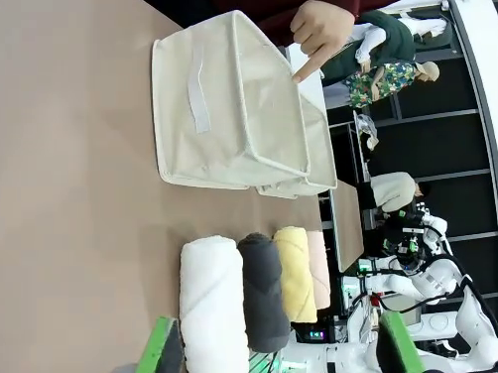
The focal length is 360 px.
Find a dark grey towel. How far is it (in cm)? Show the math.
Pixel: (267, 319)
Edge pixels: (257, 234), (270, 352)
Size in pixels = sqrt((270 - 257)^2 + (352 - 234)^2) = 119 px
Actual size ≈ 20.6 cm
Distance = focal length * actual size / size in pixels = 360 * 20.6 / 119 = 62.3 cm
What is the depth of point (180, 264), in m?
0.481
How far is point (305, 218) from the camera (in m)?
1.091
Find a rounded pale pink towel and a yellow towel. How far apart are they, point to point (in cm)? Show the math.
Rounded pale pink towel: pixel (321, 273), depth ≈ 94.0 cm
Yellow towel: pixel (291, 238), depth ≈ 78.3 cm
Difference in the image plane ≈ 13.3 cm
Depth difference = 94.0 - 78.3 = 15.7 cm
Straight-line distance = sqrt(difference in the image plane^2 + depth difference^2) = sqrt(13.3^2 + 15.7^2) = 20.6 cm
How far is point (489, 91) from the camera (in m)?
3.428
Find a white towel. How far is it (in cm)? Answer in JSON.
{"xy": [211, 288], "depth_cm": 43.4}
